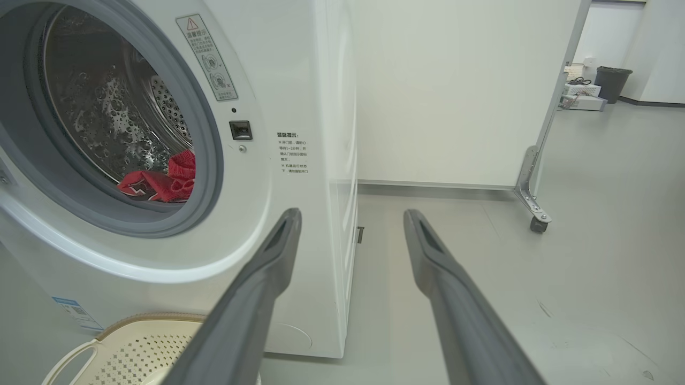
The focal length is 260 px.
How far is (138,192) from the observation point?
39.3 cm

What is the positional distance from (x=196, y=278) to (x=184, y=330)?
12.5 centimetres

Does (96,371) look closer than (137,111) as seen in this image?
Yes

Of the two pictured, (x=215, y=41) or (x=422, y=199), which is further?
(x=422, y=199)

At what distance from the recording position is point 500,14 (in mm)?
635

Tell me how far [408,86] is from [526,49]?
311 millimetres

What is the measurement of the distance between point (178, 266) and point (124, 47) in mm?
464

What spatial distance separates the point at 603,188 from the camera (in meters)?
0.963

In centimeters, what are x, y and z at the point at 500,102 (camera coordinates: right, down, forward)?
(45.8, -25.4, 74.5)

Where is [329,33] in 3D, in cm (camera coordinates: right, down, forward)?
(-1.0, -14.6, 24.3)

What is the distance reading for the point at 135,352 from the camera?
1.386ft

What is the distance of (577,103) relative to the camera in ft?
6.498

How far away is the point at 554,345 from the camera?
1.577ft

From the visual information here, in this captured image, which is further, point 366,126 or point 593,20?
point 593,20

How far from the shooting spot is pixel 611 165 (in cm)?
112.2

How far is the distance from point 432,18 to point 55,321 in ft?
3.707

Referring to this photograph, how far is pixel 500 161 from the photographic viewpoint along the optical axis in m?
0.840

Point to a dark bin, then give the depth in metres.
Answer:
(610, 83), 2.137 metres
